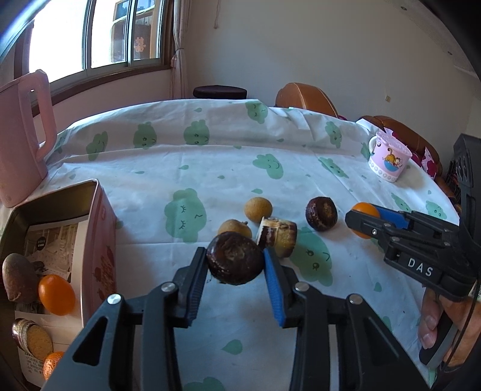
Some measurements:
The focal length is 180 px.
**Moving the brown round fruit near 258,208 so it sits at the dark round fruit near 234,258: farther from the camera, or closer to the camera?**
closer

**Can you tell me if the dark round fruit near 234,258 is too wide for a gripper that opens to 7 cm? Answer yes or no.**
No.

